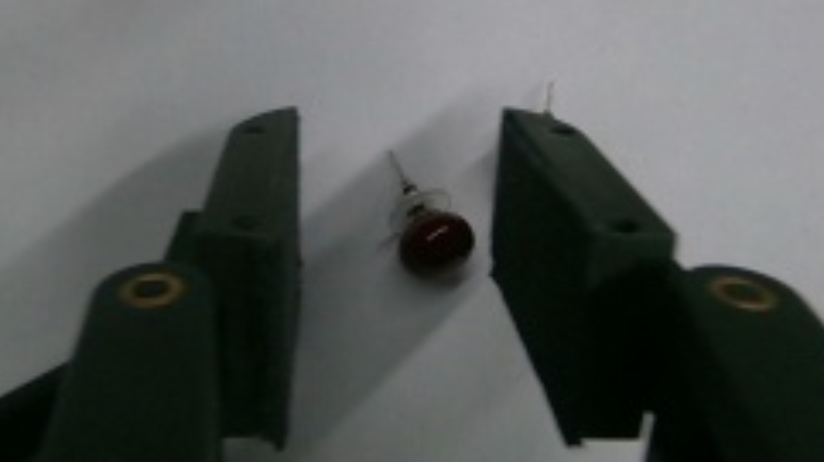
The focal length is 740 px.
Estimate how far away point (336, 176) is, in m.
0.12
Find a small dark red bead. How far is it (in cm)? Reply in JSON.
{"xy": [439, 237], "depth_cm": 11.8}
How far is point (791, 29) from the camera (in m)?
0.15
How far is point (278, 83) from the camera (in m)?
0.13
